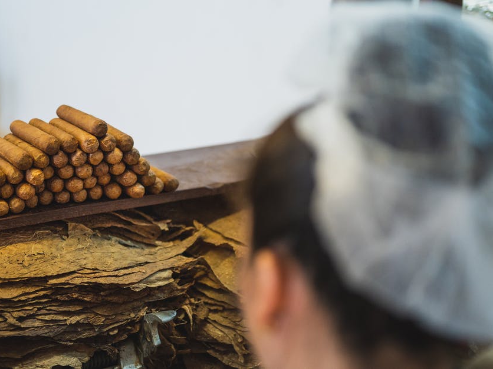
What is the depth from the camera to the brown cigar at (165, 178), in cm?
232.2
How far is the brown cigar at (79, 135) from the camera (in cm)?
205.3
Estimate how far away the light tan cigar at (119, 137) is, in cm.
212.3
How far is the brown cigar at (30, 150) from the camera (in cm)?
201.6
